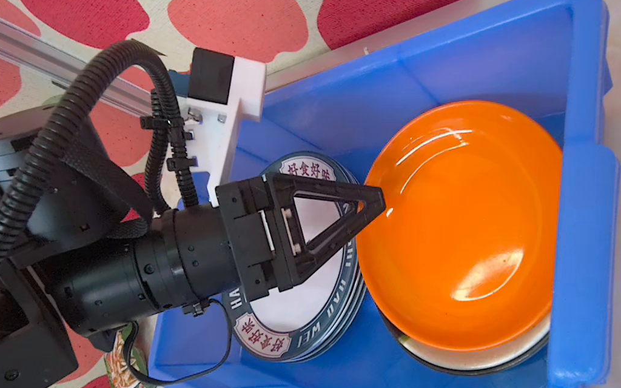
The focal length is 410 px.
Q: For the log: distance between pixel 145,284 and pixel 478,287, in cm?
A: 20.3
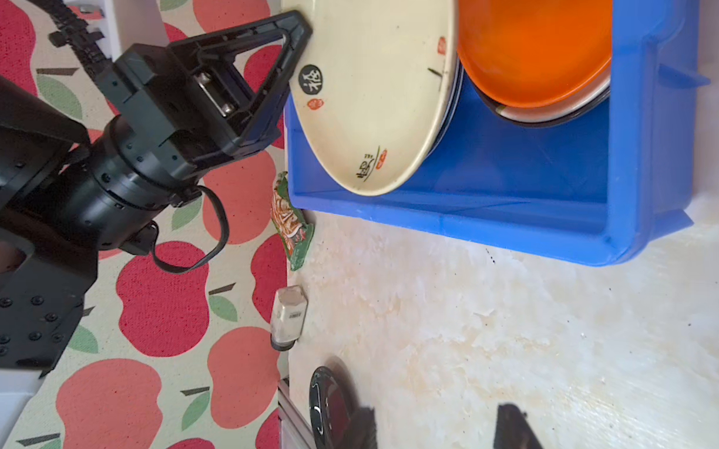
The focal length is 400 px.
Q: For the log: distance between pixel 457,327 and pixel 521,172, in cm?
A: 15.2
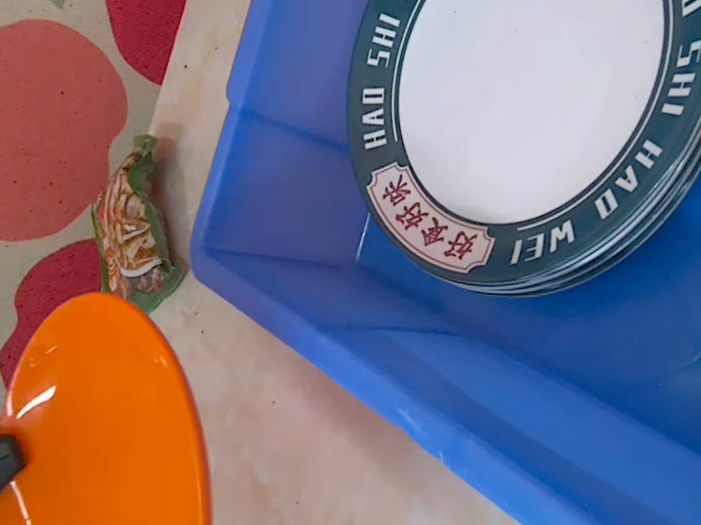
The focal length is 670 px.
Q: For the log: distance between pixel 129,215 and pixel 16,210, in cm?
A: 16.7
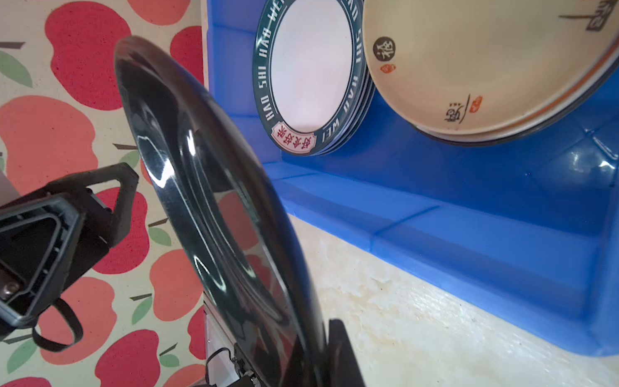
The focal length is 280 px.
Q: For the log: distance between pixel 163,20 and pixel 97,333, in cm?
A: 67.2
